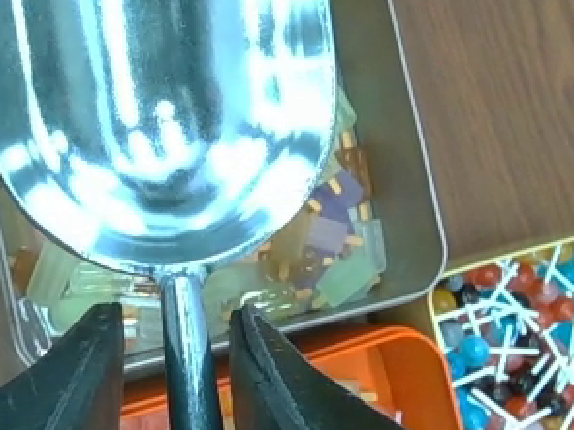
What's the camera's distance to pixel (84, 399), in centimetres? 9.3 cm
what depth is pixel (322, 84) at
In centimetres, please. 13.5 cm
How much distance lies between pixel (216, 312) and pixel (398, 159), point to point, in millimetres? 108 mm
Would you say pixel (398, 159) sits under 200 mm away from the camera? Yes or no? no
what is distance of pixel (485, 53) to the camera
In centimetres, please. 42.7 cm
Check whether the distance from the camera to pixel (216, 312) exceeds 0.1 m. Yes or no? yes
